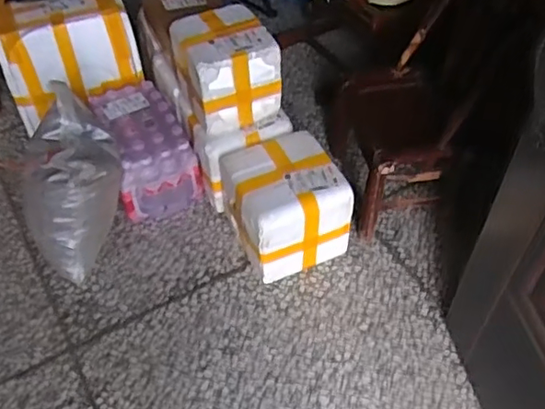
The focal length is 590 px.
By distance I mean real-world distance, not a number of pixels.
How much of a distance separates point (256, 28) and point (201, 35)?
0.134 m

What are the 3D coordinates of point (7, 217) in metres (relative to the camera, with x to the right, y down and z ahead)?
(-0.755, 0.038, 1.692)

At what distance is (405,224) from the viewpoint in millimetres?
1674

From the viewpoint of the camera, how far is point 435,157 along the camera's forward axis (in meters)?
1.520

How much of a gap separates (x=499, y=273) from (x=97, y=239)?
3.327 feet

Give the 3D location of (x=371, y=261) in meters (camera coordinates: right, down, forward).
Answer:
(0.270, 0.154, 1.590)

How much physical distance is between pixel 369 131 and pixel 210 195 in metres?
0.497

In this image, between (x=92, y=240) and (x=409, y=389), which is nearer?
(x=409, y=389)

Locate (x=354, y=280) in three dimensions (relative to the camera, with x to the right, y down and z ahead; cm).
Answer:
(22.0, 20.3, 155.8)

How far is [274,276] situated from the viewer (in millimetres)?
1539

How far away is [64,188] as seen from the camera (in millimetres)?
1429

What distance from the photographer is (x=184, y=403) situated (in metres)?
1.366

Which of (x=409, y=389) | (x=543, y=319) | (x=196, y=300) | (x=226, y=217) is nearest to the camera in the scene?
(x=543, y=319)

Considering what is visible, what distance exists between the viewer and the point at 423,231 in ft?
5.460

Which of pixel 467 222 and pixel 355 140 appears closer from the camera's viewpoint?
pixel 467 222

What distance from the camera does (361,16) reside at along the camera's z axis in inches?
70.54

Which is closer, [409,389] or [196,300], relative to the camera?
[409,389]

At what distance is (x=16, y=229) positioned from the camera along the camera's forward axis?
5.480ft

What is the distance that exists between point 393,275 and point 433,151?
13.63 inches

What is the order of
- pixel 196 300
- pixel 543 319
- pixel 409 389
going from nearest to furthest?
1. pixel 543 319
2. pixel 409 389
3. pixel 196 300

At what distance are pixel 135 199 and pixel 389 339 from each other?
76.2 centimetres

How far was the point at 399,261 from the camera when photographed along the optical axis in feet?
5.204

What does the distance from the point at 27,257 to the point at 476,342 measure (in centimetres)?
117.4
